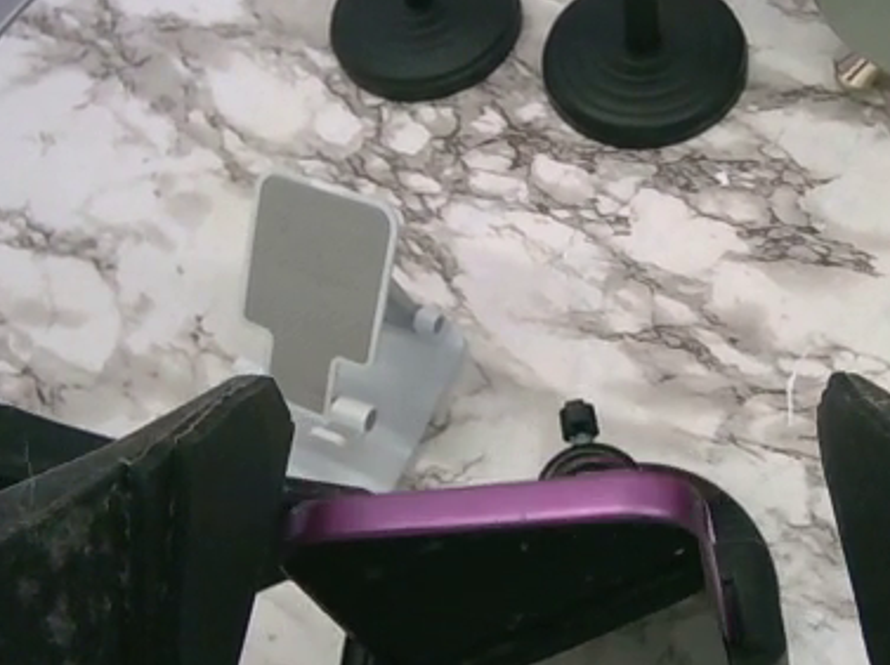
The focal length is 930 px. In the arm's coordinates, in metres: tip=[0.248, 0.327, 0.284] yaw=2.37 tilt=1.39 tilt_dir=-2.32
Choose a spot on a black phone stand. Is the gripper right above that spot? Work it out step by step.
Black phone stand: at (426, 20)
Spot straight below the gripper: (647, 647)
Offset right in the picture ≈ -0.109 m
Offset up in the picture ≈ 0.331 m
Picture right, in the arm's axes = (cos(yaw), sin(yaw)) = (cos(2.37), sin(2.37)) = (-0.717, 0.697)
Picture up, in the arm's axes = (-sin(yaw), cos(yaw)) = (-0.697, -0.717)
Move = offset right · picture right + offset up · picture up = -0.109 · (-0.717, 0.697) + 0.331 · (-0.697, -0.717) = (-0.153, -0.313) m
New position = tip + move = (0.248, 0.327) + (-0.153, -0.313) = (0.095, 0.014) m
Distance to move = √((-0.153)² + (-0.313)²) = 0.348 m
Lined up (within 0.02 m)? 0.348 ≥ 0.02, so no
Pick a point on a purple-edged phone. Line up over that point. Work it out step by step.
Purple-edged phone: at (546, 614)
Spot straight below the gripper: (647, 647)
Offset right in the picture ≈ -0.005 m
Offset up in the picture ≈ -0.026 m (measured in the arm's xy plane; from this camera angle, the point appears above the landing spot)
Picture right, in the arm's axes = (cos(yaw), sin(yaw)) = (cos(2.37), sin(2.37)) = (-0.717, 0.697)
Picture up, in the arm's axes = (-sin(yaw), cos(yaw)) = (-0.697, -0.717)
Move = offset right · picture right + offset up · picture up = -0.005 · (-0.717, 0.697) + (-0.026) · (-0.697, -0.717) = (0.022, 0.015) m
New position = tip + move = (0.248, 0.327) + (0.022, 0.015) = (0.270, 0.342) m
Distance to move = √(0.022² + 0.015²) = 0.027 m
Lined up to begin with (within 0.02 m)? 0.027 ≥ 0.02, so no
